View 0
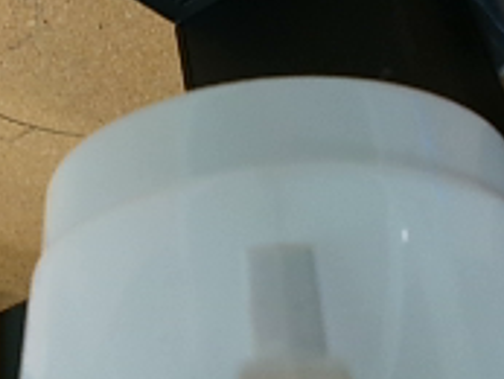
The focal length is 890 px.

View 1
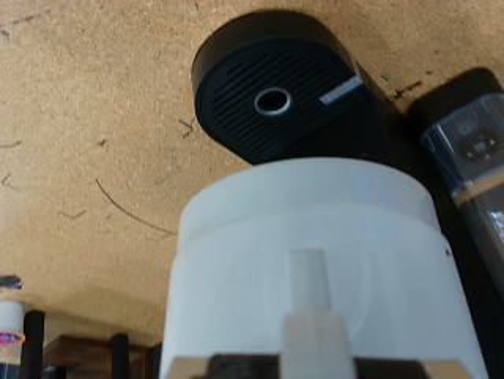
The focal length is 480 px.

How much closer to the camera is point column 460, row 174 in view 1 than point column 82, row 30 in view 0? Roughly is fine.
11 cm.
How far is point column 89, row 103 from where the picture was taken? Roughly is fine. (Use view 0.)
58 cm.
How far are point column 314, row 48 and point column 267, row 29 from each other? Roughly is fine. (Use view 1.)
3 cm.
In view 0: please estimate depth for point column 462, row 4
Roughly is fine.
46 cm.
